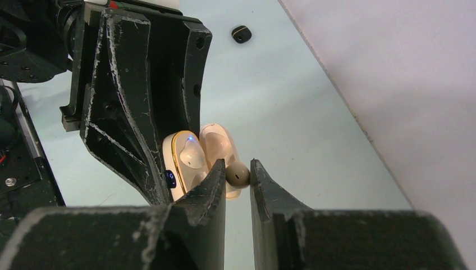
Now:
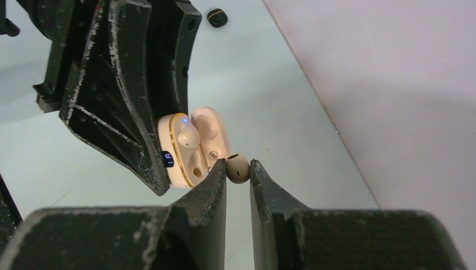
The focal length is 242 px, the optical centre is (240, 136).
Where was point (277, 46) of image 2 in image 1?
[303, 57]
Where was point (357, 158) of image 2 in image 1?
[394, 169]
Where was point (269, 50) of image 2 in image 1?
[295, 61]
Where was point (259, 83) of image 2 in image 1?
[284, 94]
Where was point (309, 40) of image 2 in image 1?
[335, 48]
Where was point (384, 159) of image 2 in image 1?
[424, 170]
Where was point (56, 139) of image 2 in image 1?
hidden
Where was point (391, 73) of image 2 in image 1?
[425, 77]
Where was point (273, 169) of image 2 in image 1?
[298, 180]
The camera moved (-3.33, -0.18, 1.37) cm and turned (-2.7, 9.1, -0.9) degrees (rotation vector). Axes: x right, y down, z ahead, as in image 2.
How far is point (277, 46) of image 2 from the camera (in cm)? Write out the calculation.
Match in image 1: (303, 57)
Lens distortion: small
Corrected for the turn = (303, 57) rotated by (2.7, -9.1, 0.9) degrees = (265, 47)
Disparity in x = 265 − 277 = -12 px
Pixels from centre = 265 − 240 = 25 px
Depth = (focal length × move right − pixels from centre × move ahead) / disparity = (242 × (-3.33) − 25 × 1.37) / (-12) = (-805.86 − 34.25) / (-12) = -840.11 / (-12) = 70.0 cm
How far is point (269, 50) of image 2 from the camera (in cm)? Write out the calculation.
Match in image 1: (295, 61)
Lens distortion: small
Corrected for the turn = (295, 61) rotated by (2.7, -9.1, 0.9) degrees = (257, 51)
Disparity in x = 257 − 269 = -12 px
Pixels from centre = 257 − 240 = 17 px
Depth = (focal length × move right − pixels from centre × move ahead) / disparity = (242 × (-3.33) − 17 × 1.37) / (-12) = (-805.86 − 23.29) / (-12) = -829.15 / (-12) = 69.1 cm
